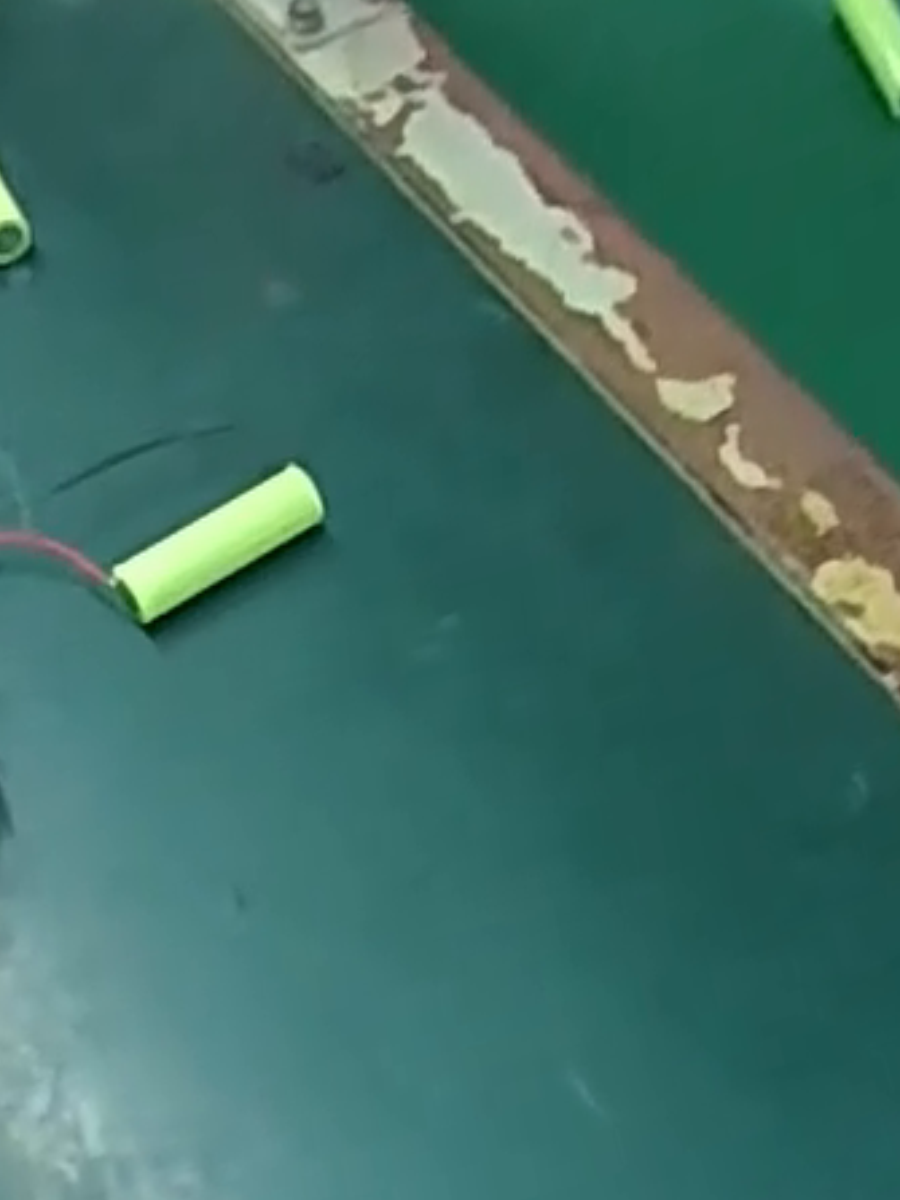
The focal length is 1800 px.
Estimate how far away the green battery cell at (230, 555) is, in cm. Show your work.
Endpoints: (124, 603), (318, 487)
True span ≈ 5.1 cm
Span in pixels = sqrt((318 - 124)^2 + (603 - 487)^2) = 226 px
Distance = focal length * true span / span in pixels = 1800 * 5.1 / 226 = 40.6 cm
